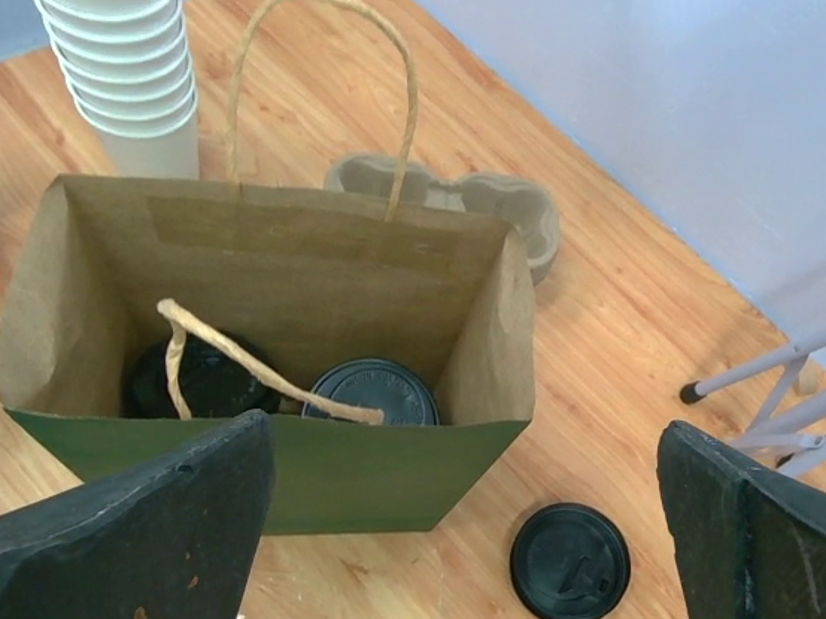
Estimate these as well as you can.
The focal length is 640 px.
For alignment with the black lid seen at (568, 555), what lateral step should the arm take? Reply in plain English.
Around 6.8 cm right.

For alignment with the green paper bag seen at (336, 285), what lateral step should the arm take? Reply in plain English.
Around 8.5 cm left.

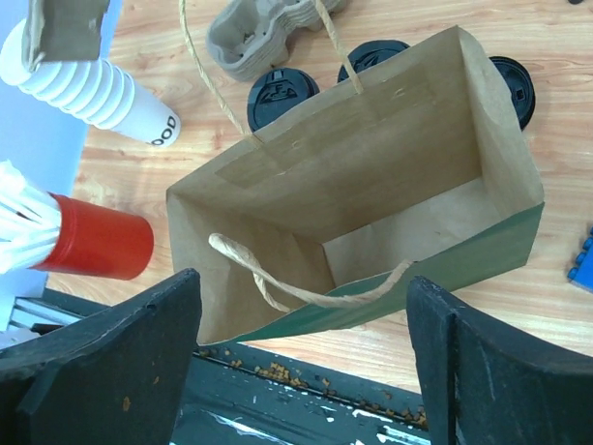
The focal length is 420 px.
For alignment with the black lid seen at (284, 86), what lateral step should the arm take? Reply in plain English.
Around 3.3 cm left.

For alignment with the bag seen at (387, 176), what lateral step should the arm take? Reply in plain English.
Around 6.7 cm right.

